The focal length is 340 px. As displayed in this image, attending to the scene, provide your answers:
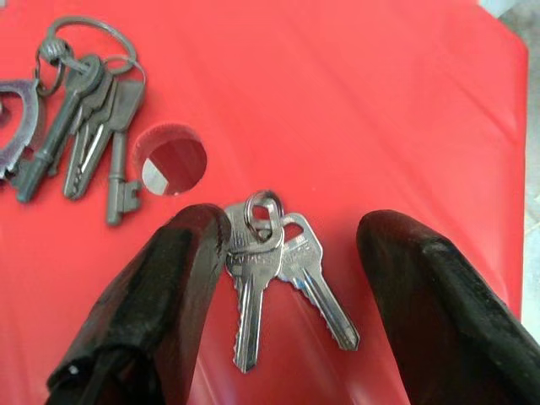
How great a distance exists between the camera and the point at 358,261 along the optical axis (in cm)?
10.5

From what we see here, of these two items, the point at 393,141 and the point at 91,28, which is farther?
the point at 91,28

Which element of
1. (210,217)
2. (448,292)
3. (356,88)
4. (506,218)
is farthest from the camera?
(356,88)

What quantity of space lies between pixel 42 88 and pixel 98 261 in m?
0.080

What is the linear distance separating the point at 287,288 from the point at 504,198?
0.079 metres

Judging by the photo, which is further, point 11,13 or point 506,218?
point 11,13

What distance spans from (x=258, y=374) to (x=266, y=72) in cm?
11.1

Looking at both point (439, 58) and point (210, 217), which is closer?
point (210, 217)

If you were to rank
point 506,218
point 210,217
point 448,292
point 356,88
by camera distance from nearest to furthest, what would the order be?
point 448,292 → point 210,217 → point 506,218 → point 356,88

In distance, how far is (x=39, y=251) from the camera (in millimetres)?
115

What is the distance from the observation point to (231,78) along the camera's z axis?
0.139m

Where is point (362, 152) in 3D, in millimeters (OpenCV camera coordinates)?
(33, -16, 121)

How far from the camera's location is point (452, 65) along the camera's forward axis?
135 mm

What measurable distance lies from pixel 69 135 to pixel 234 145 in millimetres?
63

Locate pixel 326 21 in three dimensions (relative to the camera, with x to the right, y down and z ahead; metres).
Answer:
(0.024, -0.077, 0.146)

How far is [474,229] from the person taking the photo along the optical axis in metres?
0.107

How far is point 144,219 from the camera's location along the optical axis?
118 mm

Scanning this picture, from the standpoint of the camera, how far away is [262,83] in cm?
13.6

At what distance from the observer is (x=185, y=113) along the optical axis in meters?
0.134

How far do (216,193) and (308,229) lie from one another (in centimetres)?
3.5

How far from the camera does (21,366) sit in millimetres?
102

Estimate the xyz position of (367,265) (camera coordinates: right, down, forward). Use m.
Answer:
(0.027, 0.019, 0.094)

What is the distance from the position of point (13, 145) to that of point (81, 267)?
5.5 centimetres
